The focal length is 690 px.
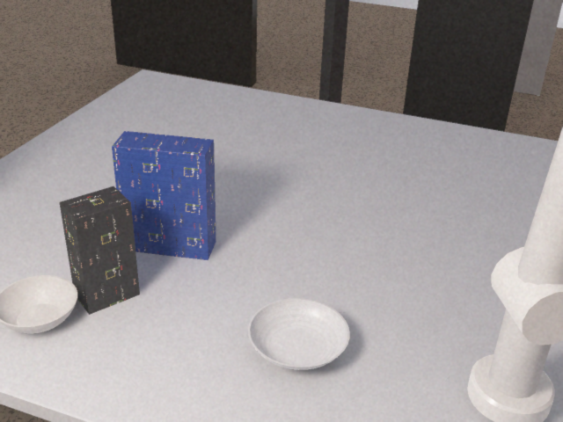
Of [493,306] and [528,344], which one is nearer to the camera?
[528,344]

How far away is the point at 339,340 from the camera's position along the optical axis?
3.386 feet

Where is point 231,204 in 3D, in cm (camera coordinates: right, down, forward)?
(-10.0, -1.3, 138.9)

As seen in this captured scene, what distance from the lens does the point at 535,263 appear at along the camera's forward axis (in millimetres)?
822

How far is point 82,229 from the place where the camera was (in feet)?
3.31

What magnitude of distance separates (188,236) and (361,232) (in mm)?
336

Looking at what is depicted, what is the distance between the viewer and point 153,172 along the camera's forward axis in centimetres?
114.4

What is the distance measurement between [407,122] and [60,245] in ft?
3.05

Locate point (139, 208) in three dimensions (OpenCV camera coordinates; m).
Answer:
(-0.245, -0.004, 1.187)

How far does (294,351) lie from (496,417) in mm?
298

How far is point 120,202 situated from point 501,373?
59.7 cm

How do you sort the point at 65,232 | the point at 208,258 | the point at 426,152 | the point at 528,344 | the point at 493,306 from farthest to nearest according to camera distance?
the point at 426,152
the point at 208,258
the point at 493,306
the point at 65,232
the point at 528,344

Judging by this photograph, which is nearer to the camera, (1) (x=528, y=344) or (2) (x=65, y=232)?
(1) (x=528, y=344)

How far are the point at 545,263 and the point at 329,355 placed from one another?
1.149ft

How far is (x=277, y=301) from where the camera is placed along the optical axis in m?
1.08

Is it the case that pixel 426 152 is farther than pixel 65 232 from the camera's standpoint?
Yes

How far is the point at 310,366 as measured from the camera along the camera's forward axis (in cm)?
96.4

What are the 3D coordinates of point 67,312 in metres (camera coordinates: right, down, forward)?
(-0.322, 0.153, 1.035)

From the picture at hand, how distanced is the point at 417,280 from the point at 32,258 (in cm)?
67.5

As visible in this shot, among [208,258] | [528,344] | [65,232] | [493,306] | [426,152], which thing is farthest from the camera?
[426,152]

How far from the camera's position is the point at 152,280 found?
117.2 centimetres

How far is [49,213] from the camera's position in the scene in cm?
134.0

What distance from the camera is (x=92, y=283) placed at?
1066 millimetres
